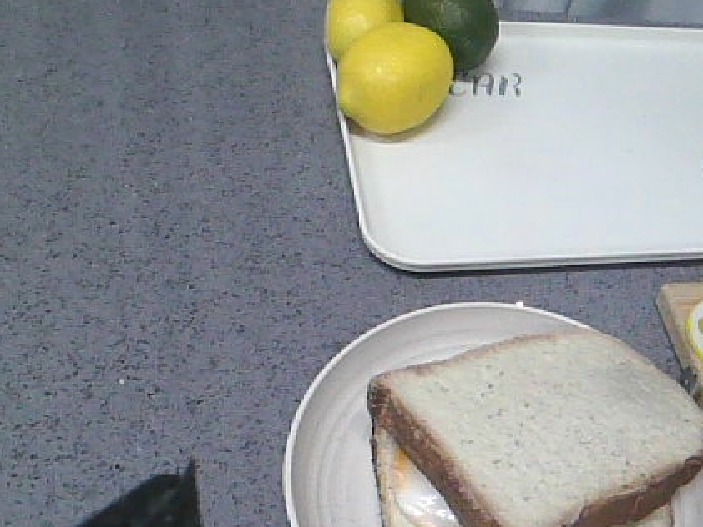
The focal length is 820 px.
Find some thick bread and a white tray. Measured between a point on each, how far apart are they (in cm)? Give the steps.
Thick bread: at (551, 439), depth ≈ 34.9 cm
White tray: at (596, 144), depth ≈ 58.1 cm
Difference in the image plane ≈ 18.7 cm
Depth difference = 58.1 − 34.9 = 23.2 cm
Straight-line distance = √(difference in the image plane² + depth difference²) = √(18.7² + 23.2²) = 29.8 cm
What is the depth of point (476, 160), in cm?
54.7
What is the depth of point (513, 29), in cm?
65.6
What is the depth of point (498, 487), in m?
0.32
